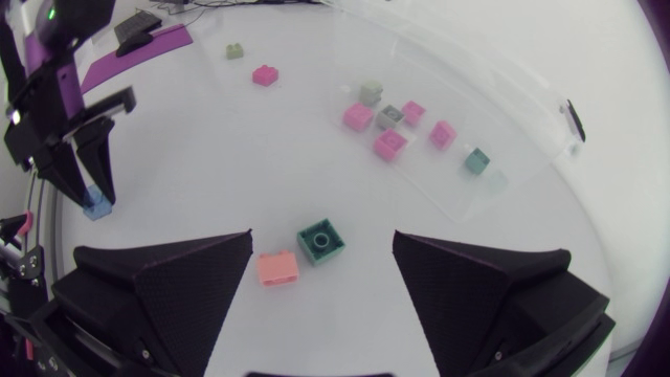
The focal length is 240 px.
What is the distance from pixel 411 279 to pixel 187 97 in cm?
39.1

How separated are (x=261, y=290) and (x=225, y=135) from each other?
197mm

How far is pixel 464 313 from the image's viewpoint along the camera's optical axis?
0.164 feet

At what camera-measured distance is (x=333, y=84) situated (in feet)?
1.277

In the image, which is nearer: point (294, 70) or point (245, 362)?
point (245, 362)

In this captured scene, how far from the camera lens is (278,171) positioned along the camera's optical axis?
10.47 inches

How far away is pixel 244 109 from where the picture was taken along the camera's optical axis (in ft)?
1.055

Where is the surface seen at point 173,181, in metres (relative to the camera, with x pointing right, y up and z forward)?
(-0.176, -0.006, 0.236)

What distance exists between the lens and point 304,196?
0.251 meters

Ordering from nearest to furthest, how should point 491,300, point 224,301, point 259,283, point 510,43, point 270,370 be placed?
1. point 491,300
2. point 224,301
3. point 270,370
4. point 259,283
5. point 510,43

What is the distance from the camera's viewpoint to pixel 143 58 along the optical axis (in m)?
0.409

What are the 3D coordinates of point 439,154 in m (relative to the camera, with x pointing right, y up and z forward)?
(0.167, 0.032, 0.322)

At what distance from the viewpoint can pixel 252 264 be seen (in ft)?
0.656

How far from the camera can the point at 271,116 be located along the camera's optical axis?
31.9 cm

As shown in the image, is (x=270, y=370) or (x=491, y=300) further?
(x=270, y=370)

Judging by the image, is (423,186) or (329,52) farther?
(329,52)

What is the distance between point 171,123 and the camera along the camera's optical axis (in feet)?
0.951

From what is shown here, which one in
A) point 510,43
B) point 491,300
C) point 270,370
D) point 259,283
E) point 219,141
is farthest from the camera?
point 510,43

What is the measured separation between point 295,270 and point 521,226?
0.335m

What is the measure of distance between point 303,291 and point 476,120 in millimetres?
444

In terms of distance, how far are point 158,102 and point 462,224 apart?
1.606 ft

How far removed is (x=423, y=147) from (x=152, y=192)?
1.191 ft

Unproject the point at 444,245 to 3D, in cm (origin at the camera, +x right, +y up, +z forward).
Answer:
(3.8, -2.2, 6.7)
